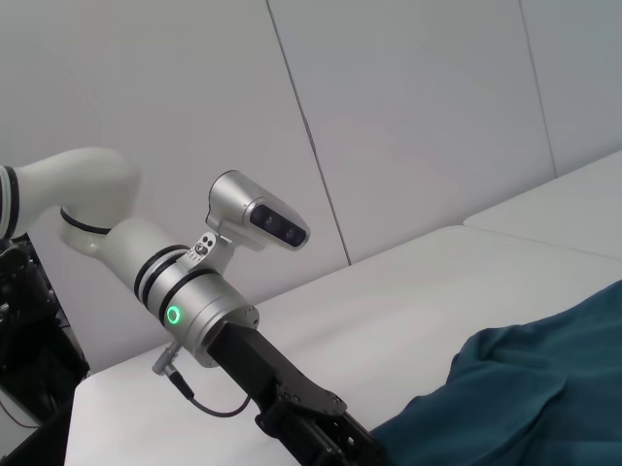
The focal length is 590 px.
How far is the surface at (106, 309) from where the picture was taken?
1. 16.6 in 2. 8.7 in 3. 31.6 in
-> 3
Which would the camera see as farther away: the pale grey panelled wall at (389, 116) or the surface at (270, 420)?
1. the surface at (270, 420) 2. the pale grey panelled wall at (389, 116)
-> 2
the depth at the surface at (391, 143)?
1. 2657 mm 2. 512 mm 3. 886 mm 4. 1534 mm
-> 3
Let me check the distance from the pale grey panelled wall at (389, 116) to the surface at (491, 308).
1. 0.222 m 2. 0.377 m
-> 2
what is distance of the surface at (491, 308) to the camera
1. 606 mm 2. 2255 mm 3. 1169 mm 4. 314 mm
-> 1
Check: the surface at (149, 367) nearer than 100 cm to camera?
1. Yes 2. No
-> 1
